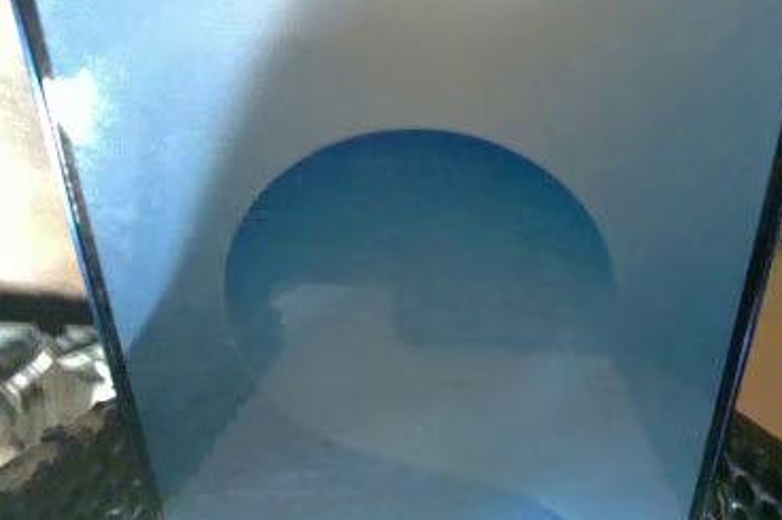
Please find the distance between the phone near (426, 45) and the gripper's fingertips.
Distance is 5.7 centimeters.
